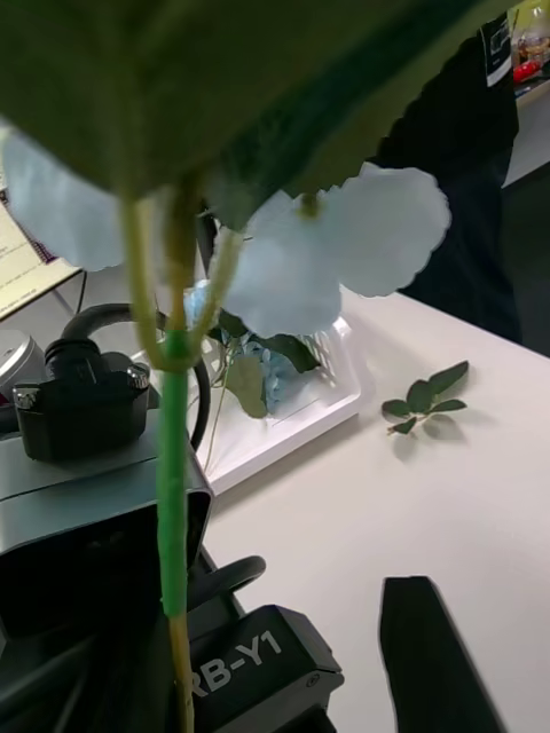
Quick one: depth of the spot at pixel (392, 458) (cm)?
49.1 cm.

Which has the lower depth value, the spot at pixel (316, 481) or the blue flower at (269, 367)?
The spot at pixel (316, 481).

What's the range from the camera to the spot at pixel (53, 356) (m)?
0.089 m.

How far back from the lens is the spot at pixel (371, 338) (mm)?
688 mm.

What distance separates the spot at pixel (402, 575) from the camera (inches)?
15.2 in.

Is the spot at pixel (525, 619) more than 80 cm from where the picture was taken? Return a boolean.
False

